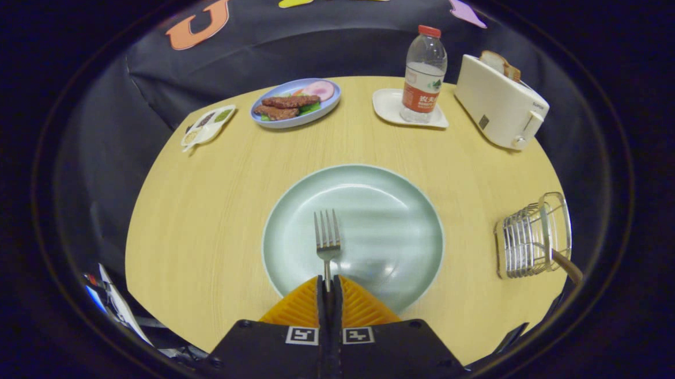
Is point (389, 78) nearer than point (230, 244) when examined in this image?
No

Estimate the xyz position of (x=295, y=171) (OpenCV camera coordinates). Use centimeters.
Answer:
(-6.4, -3.3, 28.2)

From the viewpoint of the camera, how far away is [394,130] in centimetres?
30.9

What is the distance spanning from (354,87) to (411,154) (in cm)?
27.9

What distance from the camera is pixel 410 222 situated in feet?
0.692

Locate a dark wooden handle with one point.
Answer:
[568, 266]

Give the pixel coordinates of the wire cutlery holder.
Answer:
(524, 240)

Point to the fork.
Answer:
(327, 240)

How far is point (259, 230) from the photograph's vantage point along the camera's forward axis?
0.769 ft

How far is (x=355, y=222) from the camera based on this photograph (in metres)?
0.222

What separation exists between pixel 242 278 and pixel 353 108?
1.316 ft

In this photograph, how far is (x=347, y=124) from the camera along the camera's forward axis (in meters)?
0.329

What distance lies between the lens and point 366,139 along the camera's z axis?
0.303m

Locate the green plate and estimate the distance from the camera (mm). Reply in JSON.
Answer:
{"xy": [395, 194], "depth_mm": 228}

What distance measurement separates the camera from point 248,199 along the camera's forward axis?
0.264 meters

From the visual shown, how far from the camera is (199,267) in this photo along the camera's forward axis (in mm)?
207

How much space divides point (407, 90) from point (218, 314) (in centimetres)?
50.4

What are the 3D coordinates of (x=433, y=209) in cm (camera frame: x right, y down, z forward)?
(11.2, 2.5, 19.5)

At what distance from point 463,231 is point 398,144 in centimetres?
18.6

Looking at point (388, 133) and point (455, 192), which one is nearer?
point (455, 192)

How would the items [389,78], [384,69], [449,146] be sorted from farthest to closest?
1. [384,69]
2. [389,78]
3. [449,146]
